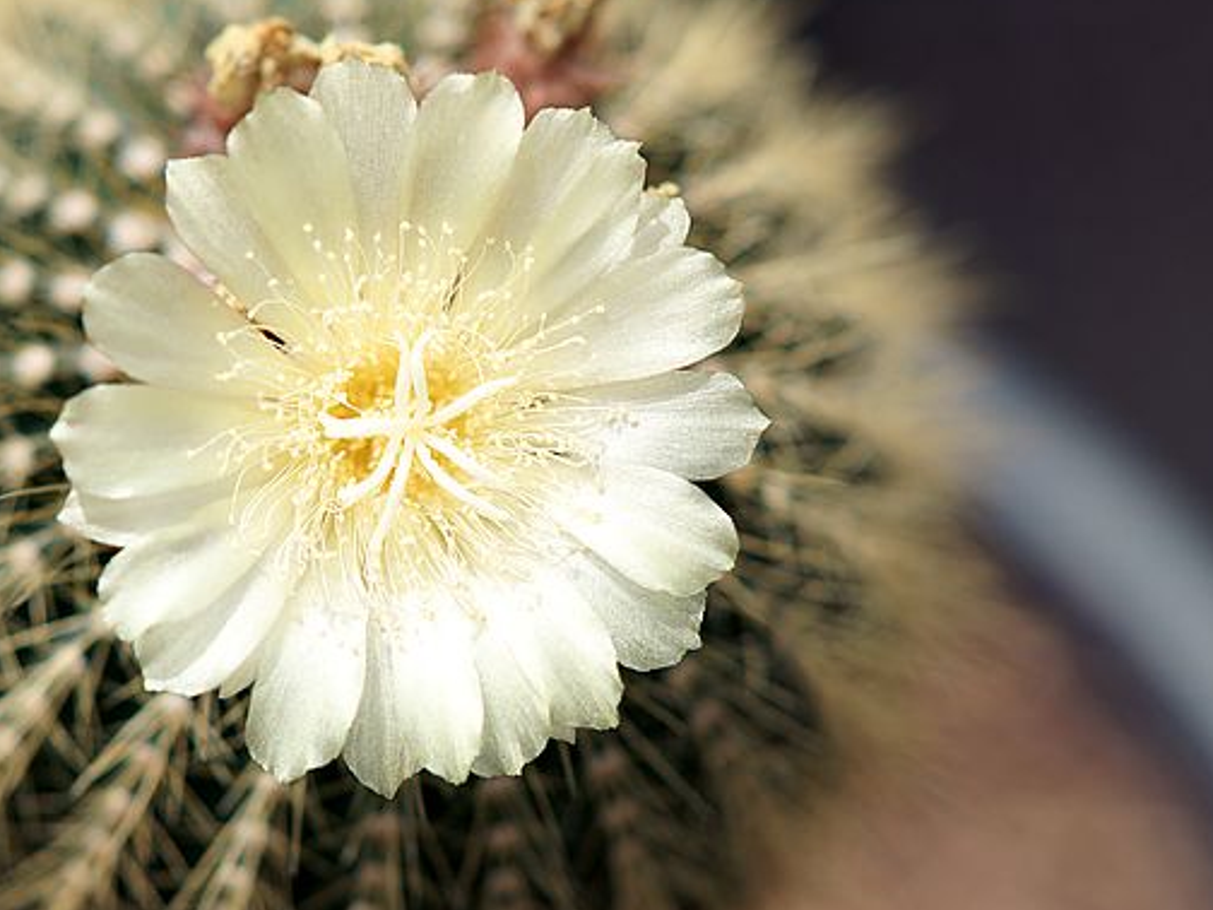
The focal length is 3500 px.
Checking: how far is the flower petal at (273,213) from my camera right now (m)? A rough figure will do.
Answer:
about 0.24 m
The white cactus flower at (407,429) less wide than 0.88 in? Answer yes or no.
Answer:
no
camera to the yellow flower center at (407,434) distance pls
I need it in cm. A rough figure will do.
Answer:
about 24 cm
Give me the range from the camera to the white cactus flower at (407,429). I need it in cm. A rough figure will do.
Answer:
about 24 cm
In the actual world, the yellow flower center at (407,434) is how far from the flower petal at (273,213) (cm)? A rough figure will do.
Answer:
about 2 cm
